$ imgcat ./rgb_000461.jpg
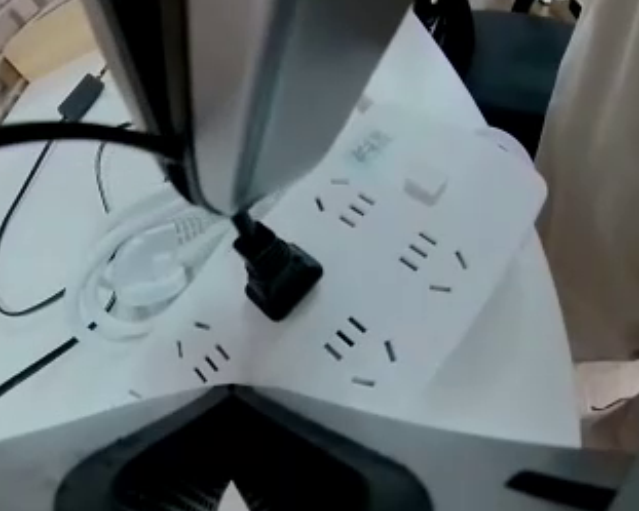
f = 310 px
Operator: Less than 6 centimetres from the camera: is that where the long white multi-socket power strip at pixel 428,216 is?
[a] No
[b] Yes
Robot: a
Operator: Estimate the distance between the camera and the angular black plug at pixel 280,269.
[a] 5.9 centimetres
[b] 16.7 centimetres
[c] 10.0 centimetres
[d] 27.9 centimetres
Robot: c
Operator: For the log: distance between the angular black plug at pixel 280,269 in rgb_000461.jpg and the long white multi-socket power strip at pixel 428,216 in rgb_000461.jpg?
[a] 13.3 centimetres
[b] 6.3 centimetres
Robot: b
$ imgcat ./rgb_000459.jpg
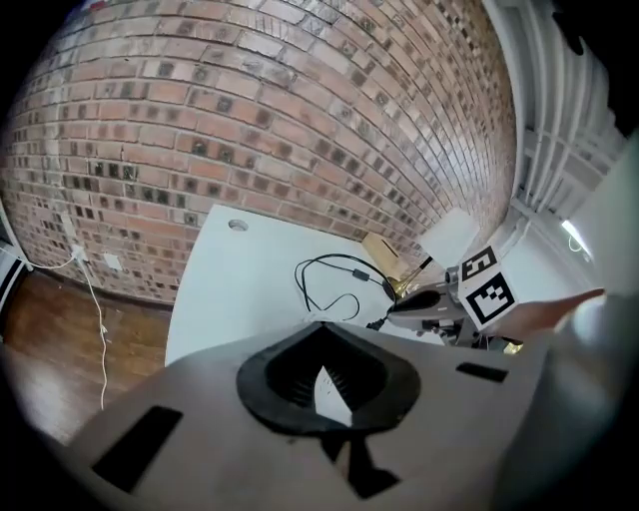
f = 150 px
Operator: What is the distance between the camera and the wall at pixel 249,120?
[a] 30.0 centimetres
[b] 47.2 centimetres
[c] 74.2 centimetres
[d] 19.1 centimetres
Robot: a
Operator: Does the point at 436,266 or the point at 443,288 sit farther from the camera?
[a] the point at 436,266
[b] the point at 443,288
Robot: a
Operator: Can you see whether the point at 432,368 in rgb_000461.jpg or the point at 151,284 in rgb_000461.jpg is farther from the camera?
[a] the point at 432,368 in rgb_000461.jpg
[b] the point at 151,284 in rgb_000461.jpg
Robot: b
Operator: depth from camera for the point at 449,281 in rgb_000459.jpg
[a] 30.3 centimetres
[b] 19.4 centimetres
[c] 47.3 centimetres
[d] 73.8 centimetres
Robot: b
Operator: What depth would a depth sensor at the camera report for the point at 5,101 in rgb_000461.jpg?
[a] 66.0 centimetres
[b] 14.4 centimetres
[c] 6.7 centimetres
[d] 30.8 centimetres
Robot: d
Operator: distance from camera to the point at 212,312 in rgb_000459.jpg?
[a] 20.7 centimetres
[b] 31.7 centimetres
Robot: a
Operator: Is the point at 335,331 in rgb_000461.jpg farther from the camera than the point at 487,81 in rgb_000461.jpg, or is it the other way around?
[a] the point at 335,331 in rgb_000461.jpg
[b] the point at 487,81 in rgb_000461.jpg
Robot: b
